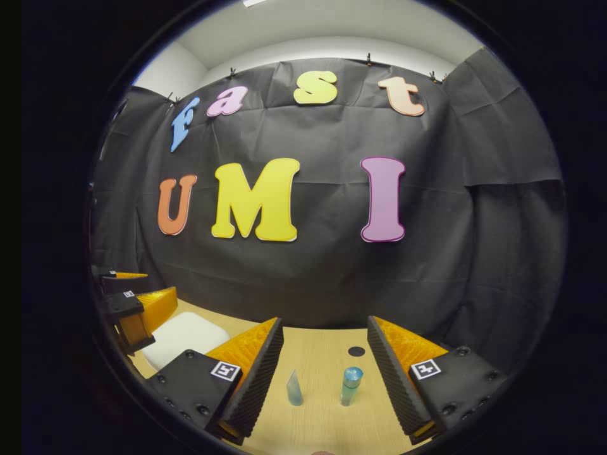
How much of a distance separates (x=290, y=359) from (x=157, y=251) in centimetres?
84.3

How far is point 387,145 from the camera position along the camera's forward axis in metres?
0.67

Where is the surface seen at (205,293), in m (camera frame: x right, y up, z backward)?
(-0.455, -0.323, -0.823)

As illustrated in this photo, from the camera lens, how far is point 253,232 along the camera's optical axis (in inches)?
29.71

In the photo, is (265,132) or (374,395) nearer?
(374,395)

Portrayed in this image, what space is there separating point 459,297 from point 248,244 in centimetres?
93.3

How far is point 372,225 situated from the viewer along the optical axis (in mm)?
678

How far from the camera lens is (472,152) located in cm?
63.5

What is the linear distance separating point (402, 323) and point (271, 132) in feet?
3.33

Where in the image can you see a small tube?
[294,388]

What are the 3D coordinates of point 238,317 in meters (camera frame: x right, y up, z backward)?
(-0.295, -0.436, -0.800)

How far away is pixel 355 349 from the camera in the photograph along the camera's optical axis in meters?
0.57

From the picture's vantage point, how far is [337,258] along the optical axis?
70.1 cm

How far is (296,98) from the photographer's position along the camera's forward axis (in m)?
0.72

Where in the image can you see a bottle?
[350, 385]

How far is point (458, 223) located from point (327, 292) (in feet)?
1.99

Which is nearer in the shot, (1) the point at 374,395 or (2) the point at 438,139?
(1) the point at 374,395

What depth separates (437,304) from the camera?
668 mm
